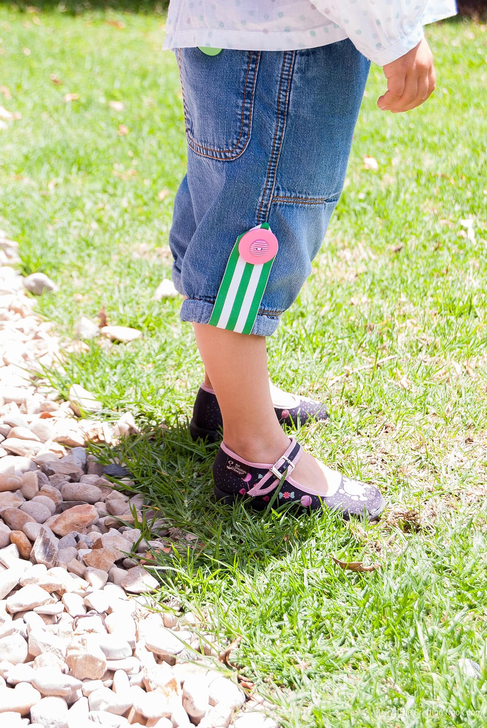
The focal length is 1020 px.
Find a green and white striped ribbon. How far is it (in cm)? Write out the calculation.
Position in the image: (240, 291)
Endpoints: (230, 330), (262, 223)
Size in pixels = √((262 − 230)² + (330 − 223)²) = 112 px
Actual size ≈ 10.3 cm
Depth = focal length × actual size ÷ size in pixels = 1020 × 10.3 ÷ 112 = 93.8 cm
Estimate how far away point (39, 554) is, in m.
0.99
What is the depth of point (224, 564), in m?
0.97
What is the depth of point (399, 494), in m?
1.06
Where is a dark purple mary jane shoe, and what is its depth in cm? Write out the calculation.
Position in the image: (289, 490)
Endpoints: (213, 469), (382, 504)
Size in pixels = √((382 − 213)² + (504 − 469)²) = 173 px
Actual size ≈ 17.4 cm
Depth = focal length × actual size ÷ size in pixels = 1020 × 17.4 ÷ 173 = 102.6 cm
